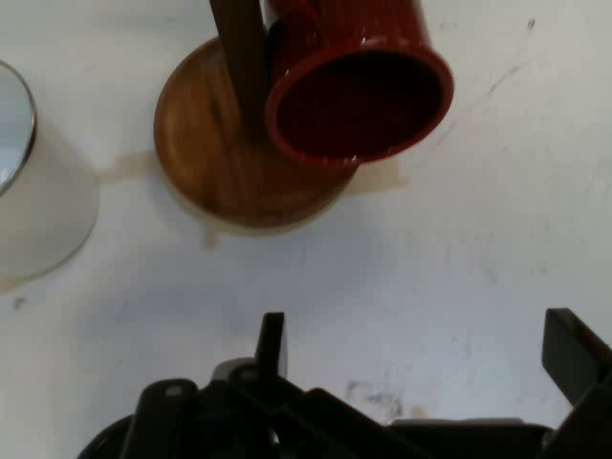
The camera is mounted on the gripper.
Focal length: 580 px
**Give a pixel on the red mug, and its distance along the optical axis in m.**
(359, 96), 0.36 metres

**Where in the image can you see the white cup?**
(29, 191)

